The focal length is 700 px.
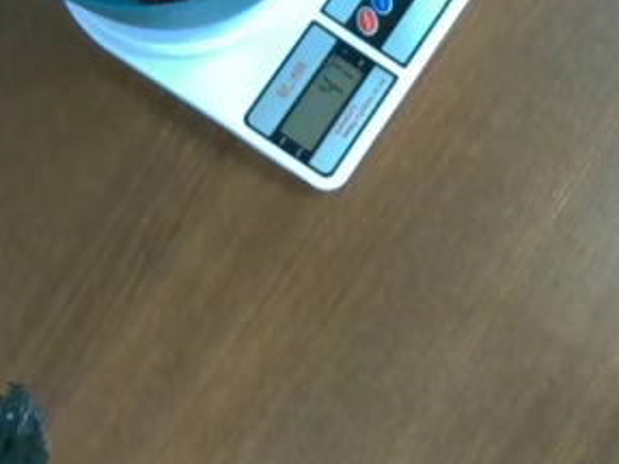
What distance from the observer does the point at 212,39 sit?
36.7 cm

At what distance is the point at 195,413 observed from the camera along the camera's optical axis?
0.379 metres

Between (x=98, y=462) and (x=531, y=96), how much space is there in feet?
0.996

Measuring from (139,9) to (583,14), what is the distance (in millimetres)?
246

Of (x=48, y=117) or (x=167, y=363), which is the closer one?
(x=167, y=363)

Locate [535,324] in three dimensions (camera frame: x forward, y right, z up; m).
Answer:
(0.365, 0.121, -0.049)

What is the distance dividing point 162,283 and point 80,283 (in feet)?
0.146

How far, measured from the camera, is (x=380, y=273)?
14.86 inches

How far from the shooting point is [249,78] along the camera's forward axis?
0.376 meters

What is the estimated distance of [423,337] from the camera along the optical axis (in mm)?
371

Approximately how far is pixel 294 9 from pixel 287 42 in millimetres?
19

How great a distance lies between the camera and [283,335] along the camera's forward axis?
0.379 m

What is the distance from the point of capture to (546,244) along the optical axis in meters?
0.370

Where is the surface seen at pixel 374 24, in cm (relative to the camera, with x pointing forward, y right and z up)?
(37.6, 3.6, 11.3)

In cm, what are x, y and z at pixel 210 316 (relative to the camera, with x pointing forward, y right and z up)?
(38.4, -5.2, -4.4)

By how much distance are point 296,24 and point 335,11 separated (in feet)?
0.073

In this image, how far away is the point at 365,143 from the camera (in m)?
0.372

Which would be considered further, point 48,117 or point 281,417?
point 48,117

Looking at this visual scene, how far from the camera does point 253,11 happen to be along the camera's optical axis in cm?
35.9

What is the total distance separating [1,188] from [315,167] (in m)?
0.178
